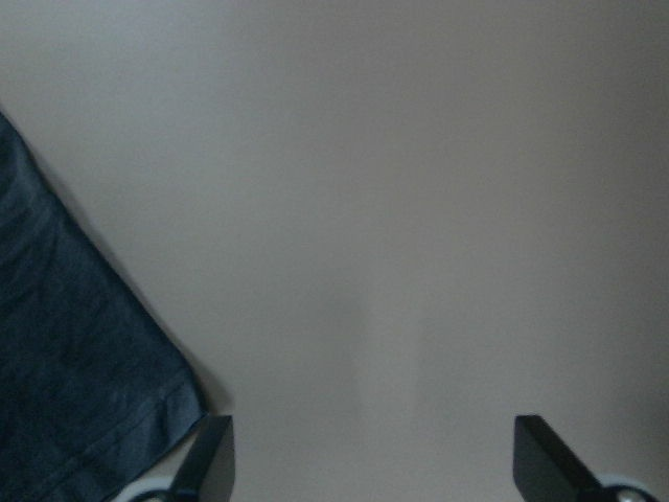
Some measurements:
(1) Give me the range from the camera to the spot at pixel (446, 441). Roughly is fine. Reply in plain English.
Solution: As far as I can tell, the spot at pixel (446, 441) is 9 inches from the camera.
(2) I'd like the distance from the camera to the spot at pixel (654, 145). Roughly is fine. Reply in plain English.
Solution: The photo places the spot at pixel (654, 145) at a depth of 10 inches.
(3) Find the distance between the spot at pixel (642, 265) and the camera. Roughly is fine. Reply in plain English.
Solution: The photo places the spot at pixel (642, 265) at a depth of 9 inches.
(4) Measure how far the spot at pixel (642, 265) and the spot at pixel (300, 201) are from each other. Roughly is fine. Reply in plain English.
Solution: distance from the spot at pixel (642, 265) to the spot at pixel (300, 201) is roughly 7 inches
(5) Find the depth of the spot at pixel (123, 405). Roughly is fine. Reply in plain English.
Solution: The camera sees the spot at pixel (123, 405) at a depth of 9 inches.
